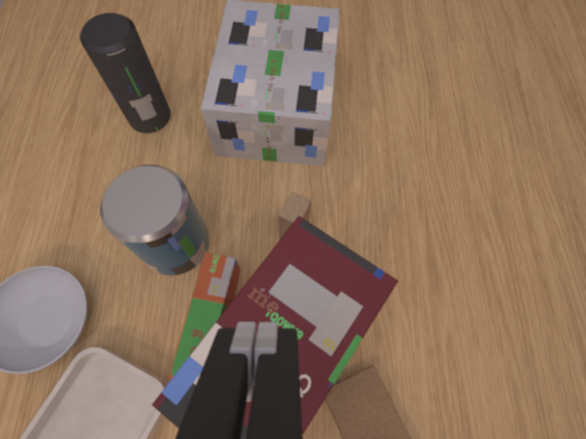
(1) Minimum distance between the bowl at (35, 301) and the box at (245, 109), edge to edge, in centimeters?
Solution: 19.9 cm
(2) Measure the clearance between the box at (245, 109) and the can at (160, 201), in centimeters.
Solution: 8.1 cm
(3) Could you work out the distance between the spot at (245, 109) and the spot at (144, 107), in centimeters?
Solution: 13.0 cm
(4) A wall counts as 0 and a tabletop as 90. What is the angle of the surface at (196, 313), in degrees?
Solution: 90 deg
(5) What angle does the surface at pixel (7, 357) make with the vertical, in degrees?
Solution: 49 deg
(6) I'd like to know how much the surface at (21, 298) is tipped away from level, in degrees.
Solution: 30 deg
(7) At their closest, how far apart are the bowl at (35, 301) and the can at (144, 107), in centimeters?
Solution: 18.5 cm
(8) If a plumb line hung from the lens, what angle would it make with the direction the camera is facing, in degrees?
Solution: 23 deg
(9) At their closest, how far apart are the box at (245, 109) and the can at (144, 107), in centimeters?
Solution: 6.5 cm
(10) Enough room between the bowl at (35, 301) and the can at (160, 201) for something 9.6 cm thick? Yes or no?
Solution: No
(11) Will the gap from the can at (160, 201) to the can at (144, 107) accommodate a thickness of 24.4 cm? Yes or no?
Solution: No
